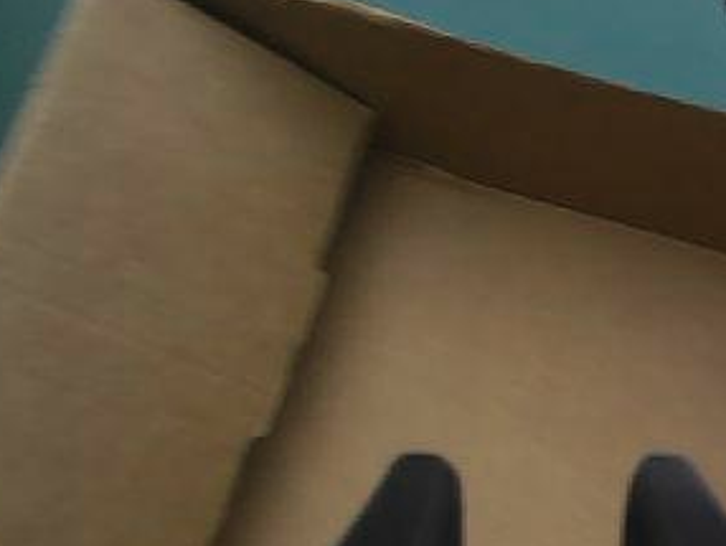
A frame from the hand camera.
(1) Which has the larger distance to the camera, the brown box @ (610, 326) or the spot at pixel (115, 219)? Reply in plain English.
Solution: As for the brown box @ (610, 326) and the spot at pixel (115, 219), the farther away is the brown box @ (610, 326).
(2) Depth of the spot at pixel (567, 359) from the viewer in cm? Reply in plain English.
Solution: Measured from the camera, the spot at pixel (567, 359) is 41.6 centimetres away.
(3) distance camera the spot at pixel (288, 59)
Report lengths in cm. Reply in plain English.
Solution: The camera is separated from the spot at pixel (288, 59) by 38.8 centimetres.
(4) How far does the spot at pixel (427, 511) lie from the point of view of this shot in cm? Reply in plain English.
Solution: From the lens, the spot at pixel (427, 511) is about 10.5 centimetres away.
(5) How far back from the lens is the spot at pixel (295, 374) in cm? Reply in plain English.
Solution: The distance from the camera to the spot at pixel (295, 374) is 43.3 centimetres.
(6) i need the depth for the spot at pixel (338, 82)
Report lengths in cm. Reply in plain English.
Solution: The spot at pixel (338, 82) has a depth from the camera of 39.3 centimetres.
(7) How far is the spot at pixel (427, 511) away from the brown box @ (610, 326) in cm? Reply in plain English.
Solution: The Euclidean distance from the spot at pixel (427, 511) to the brown box @ (610, 326) measures 32.1 centimetres.
